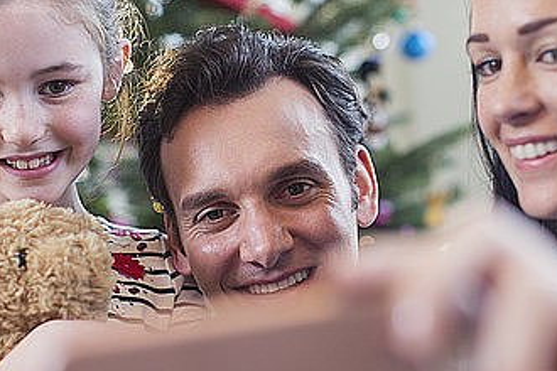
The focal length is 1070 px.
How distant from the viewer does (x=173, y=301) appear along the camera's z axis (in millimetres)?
1140

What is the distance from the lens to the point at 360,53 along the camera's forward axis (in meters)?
3.09

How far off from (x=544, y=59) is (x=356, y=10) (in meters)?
1.68

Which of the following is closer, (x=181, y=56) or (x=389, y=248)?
(x=389, y=248)

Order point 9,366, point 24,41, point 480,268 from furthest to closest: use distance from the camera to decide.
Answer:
point 24,41
point 9,366
point 480,268

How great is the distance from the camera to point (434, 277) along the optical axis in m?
0.46

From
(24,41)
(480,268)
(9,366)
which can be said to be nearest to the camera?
(480,268)

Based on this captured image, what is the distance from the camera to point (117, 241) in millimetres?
1207

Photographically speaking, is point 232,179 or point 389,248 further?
point 232,179

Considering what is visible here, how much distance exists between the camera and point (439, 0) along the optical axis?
13.2ft

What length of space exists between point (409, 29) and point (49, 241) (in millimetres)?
2819

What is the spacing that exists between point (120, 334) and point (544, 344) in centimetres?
46

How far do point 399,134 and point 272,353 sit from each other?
3729mm

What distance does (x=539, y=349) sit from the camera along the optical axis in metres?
0.43

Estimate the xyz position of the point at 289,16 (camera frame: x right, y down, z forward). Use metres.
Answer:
(0.03, -0.42, 2.67)

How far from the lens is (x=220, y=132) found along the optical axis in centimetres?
116

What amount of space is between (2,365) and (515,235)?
0.51 metres

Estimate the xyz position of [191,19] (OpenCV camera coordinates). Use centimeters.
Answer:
(-19, -36, 235)

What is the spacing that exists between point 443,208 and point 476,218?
2.39 m

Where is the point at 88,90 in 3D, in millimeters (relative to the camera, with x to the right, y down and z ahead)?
(-199, -100, 1131)

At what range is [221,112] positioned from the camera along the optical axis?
1.17 metres

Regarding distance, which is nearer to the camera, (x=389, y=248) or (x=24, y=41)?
(x=389, y=248)

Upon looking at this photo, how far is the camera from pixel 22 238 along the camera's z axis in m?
0.90
